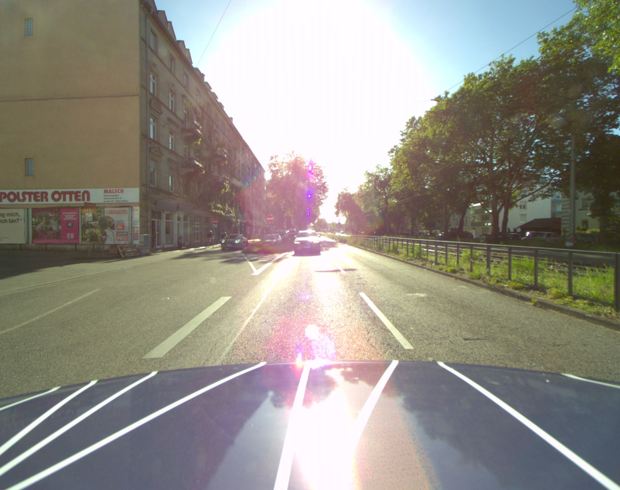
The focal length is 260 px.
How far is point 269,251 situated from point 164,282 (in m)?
10.9

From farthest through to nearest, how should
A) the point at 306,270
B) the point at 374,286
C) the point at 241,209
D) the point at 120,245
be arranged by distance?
the point at 241,209, the point at 120,245, the point at 306,270, the point at 374,286

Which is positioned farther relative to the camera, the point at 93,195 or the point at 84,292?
the point at 93,195

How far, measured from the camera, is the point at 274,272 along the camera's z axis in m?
10.8

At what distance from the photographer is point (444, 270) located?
28.8ft

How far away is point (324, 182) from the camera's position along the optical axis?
5585cm

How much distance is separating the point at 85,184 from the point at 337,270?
1903 cm

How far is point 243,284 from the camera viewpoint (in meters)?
8.45

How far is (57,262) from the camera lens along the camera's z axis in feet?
45.6

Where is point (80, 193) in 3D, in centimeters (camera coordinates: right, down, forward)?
(-1612, -360, 1775)

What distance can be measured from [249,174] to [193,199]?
83.5 ft

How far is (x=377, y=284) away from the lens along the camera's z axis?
783 cm

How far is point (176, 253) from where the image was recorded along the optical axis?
2007 cm

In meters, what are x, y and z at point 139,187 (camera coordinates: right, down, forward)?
(-11.74, -3.95, 17.40)

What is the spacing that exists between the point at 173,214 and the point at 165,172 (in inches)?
149

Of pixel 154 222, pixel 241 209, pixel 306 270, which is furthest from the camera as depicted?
pixel 241 209

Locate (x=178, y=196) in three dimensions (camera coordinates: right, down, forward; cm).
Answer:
(-1163, -433, 2240)

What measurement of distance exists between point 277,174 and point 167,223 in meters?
38.1

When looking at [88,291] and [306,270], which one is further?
[306,270]

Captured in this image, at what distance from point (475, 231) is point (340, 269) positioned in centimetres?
5736

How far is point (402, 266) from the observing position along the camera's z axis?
440 inches

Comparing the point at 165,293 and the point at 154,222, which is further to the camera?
the point at 154,222

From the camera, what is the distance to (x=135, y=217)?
17482mm
